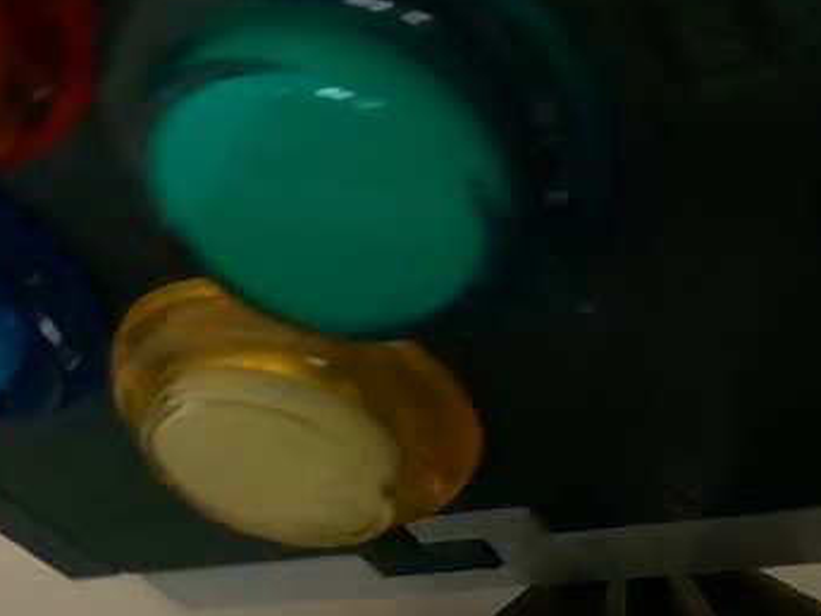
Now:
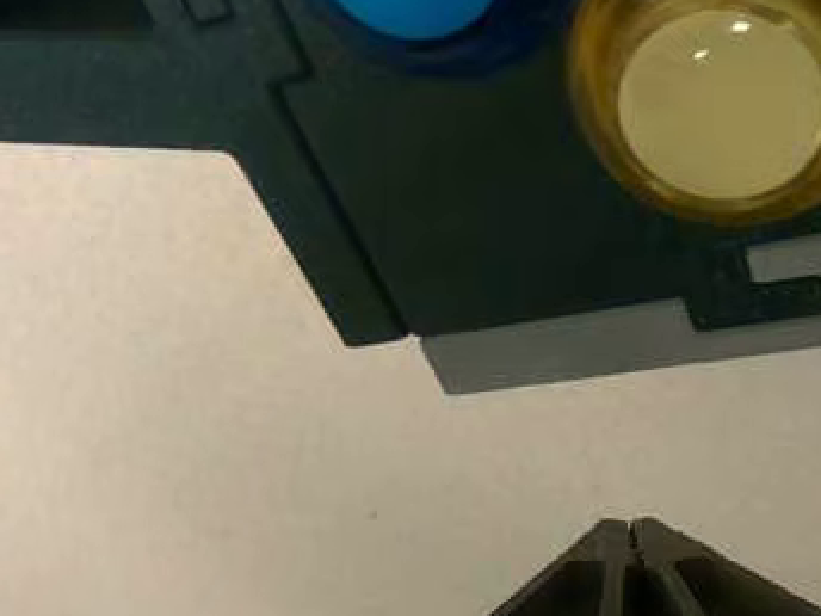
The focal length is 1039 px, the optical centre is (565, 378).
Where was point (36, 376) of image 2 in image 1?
out of view
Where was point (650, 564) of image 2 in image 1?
on the gripper
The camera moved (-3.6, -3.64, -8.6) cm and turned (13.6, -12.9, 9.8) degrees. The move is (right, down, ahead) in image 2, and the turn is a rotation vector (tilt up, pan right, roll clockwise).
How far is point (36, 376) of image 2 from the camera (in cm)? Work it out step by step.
Match in image 1: out of view, so can't triangulate
Depth ≈ 30.3 cm
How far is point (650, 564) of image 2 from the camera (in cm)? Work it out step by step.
Match in image 1: it moves with the camera, so can't triangulate
Depth ≈ 12.1 cm
